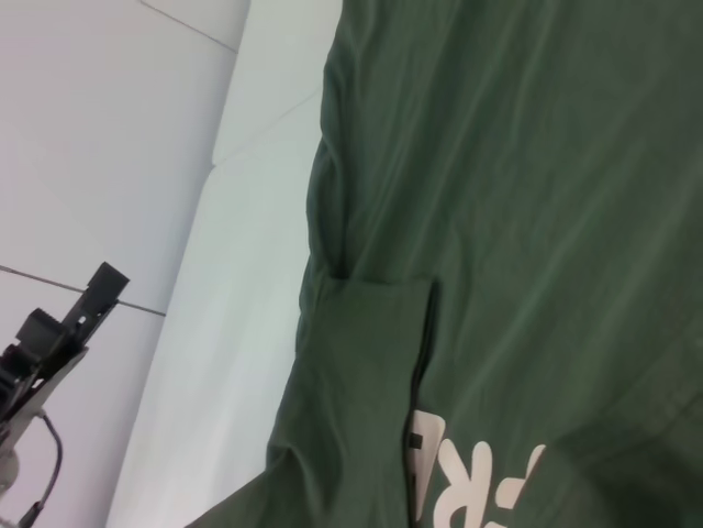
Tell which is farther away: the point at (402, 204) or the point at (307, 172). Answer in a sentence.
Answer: My answer is the point at (307, 172).
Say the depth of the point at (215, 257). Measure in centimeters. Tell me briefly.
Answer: Depth: 72.2 cm.
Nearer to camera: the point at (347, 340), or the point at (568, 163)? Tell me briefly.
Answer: The point at (568, 163), by the look of it.
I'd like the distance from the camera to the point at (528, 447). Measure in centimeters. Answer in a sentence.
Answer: I'd estimate 28.2 cm.
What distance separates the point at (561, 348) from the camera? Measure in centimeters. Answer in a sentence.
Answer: The depth is 28.3 cm.
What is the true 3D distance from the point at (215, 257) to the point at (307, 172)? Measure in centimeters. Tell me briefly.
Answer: 19.5 cm or so.
